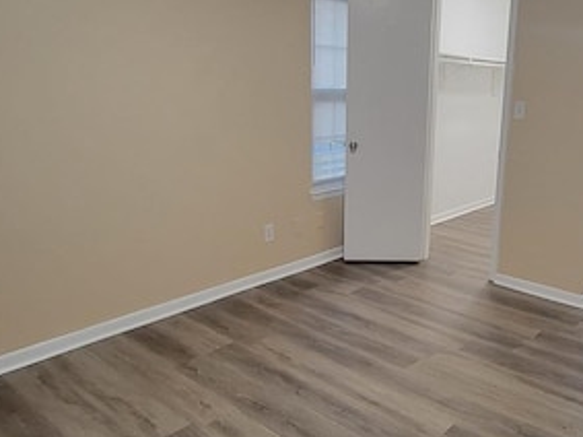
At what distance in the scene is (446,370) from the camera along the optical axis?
2504 millimetres

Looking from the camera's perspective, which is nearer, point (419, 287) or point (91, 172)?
point (91, 172)

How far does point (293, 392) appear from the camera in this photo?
2429 mm

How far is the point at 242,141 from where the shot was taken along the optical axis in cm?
340

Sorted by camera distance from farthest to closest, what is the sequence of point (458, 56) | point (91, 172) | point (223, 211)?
1. point (458, 56)
2. point (223, 211)
3. point (91, 172)

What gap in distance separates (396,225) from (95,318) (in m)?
2.04

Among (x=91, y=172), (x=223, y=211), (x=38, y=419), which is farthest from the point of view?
(x=223, y=211)

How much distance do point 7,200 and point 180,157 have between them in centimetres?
83

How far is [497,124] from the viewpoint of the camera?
576 cm

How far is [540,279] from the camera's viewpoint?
322cm

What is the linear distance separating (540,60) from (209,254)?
2374 mm

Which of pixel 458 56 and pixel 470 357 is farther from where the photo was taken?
pixel 458 56

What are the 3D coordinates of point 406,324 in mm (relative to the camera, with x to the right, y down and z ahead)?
(692, 620, 2996)

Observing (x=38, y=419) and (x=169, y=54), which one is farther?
(x=169, y=54)

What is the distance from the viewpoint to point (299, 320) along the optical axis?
3137mm

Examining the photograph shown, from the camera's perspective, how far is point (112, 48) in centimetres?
282

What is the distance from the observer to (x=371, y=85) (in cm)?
369

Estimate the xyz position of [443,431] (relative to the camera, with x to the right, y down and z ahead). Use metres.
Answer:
(0.63, 0.87, 2.06)

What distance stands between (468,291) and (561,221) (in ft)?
2.56

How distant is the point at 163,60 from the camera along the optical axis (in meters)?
2.99

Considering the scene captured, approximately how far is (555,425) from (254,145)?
2360mm

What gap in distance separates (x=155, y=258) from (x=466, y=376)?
1825 mm

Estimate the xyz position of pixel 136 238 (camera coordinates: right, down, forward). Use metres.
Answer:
(-0.78, 0.10, 3.11)
